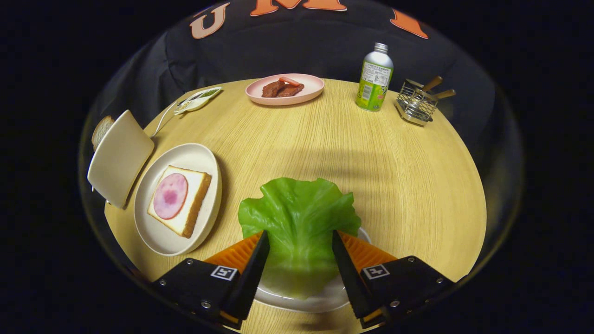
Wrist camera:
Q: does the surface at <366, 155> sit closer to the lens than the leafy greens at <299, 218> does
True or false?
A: False
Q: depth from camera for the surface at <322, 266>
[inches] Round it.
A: About 4 in from the camera.
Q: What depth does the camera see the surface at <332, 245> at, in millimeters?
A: It's 127 mm away.
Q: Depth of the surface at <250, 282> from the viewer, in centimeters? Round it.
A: Around 7 cm.
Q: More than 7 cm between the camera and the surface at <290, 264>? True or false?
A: True
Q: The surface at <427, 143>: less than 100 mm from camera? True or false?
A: False
